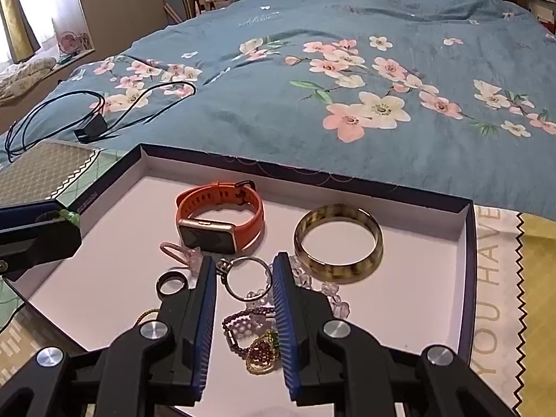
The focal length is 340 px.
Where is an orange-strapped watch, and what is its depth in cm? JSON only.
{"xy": [223, 238], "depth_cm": 23.0}
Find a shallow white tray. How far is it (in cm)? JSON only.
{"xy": [417, 301], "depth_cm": 18.3}
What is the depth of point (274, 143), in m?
0.47
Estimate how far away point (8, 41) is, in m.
1.90
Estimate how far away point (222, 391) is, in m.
0.16
